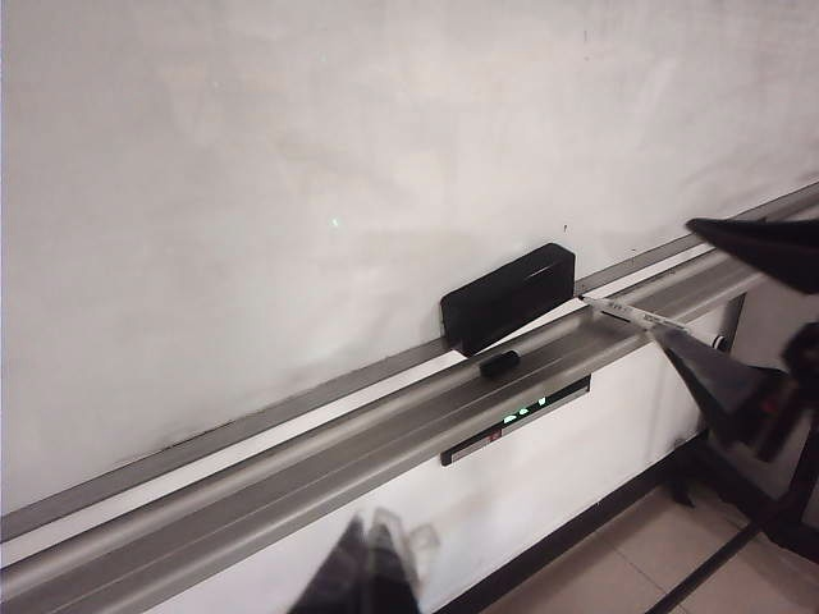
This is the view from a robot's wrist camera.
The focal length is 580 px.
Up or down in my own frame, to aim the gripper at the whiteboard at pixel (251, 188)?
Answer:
Down.
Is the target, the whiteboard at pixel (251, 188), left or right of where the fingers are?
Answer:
Left.
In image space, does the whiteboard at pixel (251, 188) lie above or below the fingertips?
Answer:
Above.
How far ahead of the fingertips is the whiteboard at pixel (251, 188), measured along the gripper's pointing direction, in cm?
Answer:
About 26.8 centimeters.
